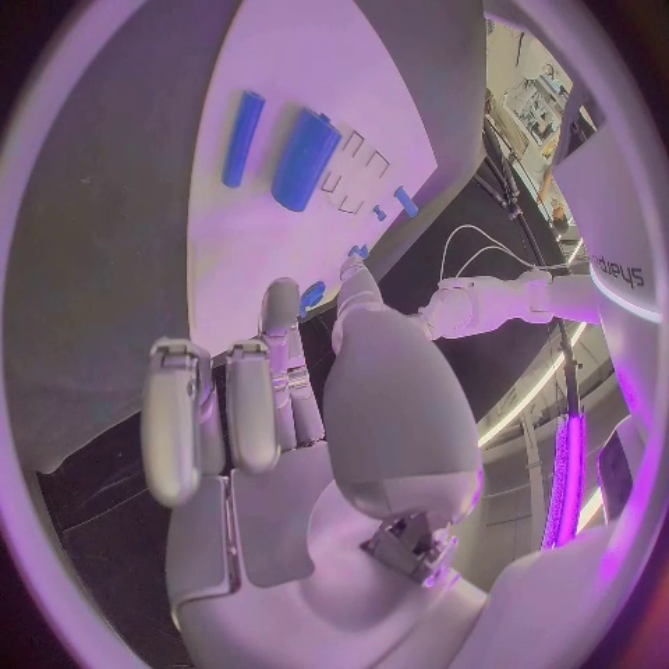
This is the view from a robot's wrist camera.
the point at <480, 294> depth from viewpoint	352 millimetres
the point at <395, 251> z-depth	617 millimetres
lens-to-point at <349, 147> distance	137 millimetres
the point at <349, 147> ↔ the point at <445, 248> distance	712 millimetres
the point at <383, 225> depth from viewpoint	351 millimetres
the point at <187, 212> ↔ the point at <481, 187> distance	911 millimetres
the point at <445, 248> distance from lens	658 millimetres
